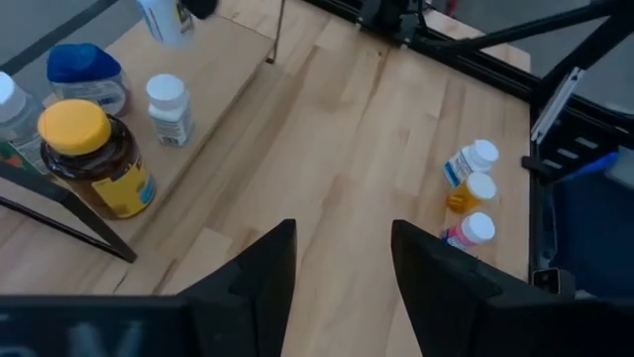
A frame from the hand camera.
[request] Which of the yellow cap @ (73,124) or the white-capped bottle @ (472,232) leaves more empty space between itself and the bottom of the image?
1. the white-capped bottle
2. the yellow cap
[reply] 2
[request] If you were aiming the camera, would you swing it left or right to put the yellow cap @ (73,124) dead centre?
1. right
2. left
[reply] 2
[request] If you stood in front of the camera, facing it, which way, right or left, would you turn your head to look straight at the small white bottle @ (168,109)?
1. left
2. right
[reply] 2
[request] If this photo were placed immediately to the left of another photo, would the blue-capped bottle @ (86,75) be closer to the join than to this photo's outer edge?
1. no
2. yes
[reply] 1
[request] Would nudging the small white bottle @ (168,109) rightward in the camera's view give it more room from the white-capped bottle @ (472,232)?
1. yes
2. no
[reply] 2
